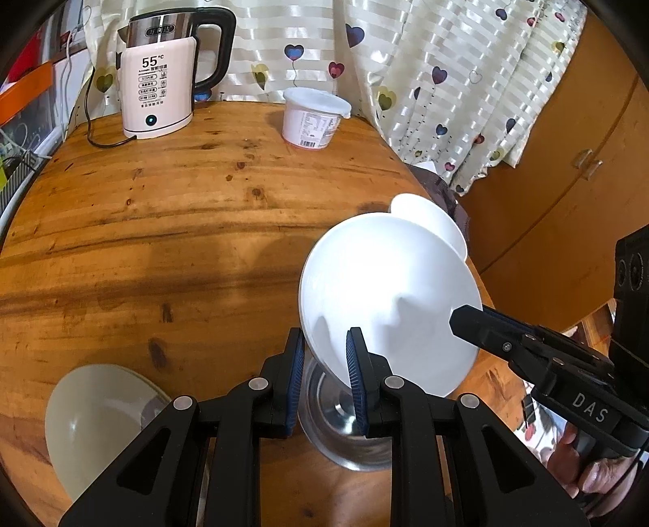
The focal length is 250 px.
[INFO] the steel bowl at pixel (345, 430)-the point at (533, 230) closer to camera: the steel bowl at pixel (345, 430)
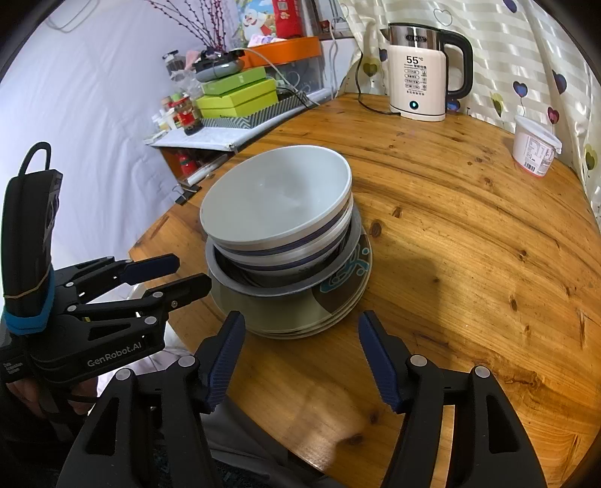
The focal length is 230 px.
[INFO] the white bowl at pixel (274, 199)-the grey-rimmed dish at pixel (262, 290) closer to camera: the grey-rimmed dish
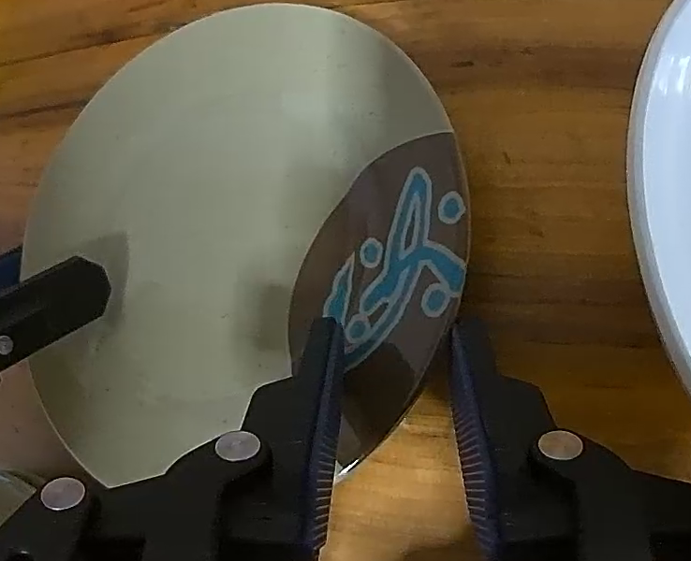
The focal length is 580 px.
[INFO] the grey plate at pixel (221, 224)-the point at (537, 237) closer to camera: the point at (537, 237)
